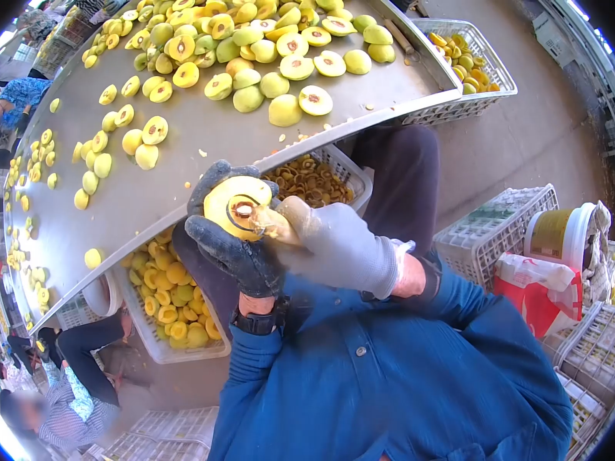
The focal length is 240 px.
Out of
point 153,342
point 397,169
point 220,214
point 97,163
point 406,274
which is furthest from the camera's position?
point 153,342

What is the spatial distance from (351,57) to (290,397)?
0.566 meters

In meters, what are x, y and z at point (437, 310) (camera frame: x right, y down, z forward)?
(0.156, 0.094, 0.240)

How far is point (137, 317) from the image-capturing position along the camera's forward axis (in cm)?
63.0

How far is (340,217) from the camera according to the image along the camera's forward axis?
20.5cm

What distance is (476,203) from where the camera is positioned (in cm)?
81.0

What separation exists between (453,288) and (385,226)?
18.3cm

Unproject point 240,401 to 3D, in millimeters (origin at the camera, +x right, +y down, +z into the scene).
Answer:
(-84, 218, 237)

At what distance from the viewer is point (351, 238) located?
20.4 cm

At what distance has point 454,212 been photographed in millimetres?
830

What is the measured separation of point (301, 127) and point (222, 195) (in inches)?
11.38

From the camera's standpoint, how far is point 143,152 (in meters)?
0.420

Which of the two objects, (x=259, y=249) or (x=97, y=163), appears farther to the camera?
(x=97, y=163)

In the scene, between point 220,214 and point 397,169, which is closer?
point 220,214

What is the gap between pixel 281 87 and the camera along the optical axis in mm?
399

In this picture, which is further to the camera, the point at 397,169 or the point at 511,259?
the point at 511,259

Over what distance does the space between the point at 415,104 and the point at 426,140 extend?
0.084m

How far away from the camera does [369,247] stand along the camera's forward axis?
0.216m

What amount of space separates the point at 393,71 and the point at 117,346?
166.2 centimetres

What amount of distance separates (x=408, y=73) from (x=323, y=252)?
1.548ft

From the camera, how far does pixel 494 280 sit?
51.6 cm

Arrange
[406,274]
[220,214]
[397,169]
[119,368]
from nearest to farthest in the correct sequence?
[220,214]
[406,274]
[397,169]
[119,368]

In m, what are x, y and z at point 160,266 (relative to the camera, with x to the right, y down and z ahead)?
(-0.442, 0.105, 0.610)
